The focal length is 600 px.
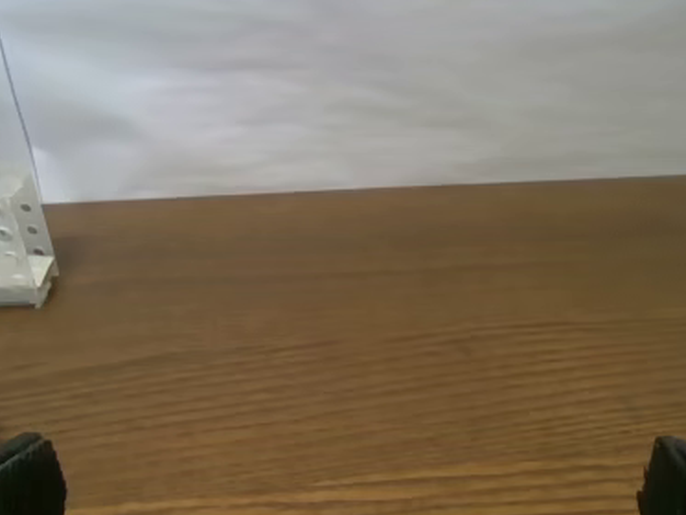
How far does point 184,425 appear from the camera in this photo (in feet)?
1.130

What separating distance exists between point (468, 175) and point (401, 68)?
141mm

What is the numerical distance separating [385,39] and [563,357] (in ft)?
1.144

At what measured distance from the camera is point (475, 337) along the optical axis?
1.384ft

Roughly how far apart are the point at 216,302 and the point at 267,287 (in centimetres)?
4.3

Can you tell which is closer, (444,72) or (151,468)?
(151,468)

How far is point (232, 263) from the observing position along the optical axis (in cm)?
50.8

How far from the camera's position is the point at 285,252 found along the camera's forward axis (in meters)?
0.529

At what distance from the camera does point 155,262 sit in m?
0.510

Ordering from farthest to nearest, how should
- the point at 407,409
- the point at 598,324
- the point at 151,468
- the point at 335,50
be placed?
the point at 335,50 → the point at 598,324 → the point at 407,409 → the point at 151,468

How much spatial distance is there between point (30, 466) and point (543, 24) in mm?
622

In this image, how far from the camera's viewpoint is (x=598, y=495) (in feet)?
0.992

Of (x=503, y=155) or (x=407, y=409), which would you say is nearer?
(x=407, y=409)

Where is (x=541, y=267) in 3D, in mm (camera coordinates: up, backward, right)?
(-9, -510, 169)

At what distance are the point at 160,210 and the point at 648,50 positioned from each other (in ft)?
1.722

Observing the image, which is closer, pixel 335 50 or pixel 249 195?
pixel 335 50

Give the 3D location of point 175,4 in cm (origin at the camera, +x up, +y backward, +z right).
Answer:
(22.4, -54.5, -14.8)

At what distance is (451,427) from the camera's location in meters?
0.344

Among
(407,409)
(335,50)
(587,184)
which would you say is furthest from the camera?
(587,184)

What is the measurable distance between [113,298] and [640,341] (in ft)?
1.278

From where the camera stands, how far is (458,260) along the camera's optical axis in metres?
0.518

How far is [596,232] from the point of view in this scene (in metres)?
0.567

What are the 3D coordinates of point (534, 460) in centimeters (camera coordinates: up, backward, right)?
(-11.1, -32.2, 10.5)
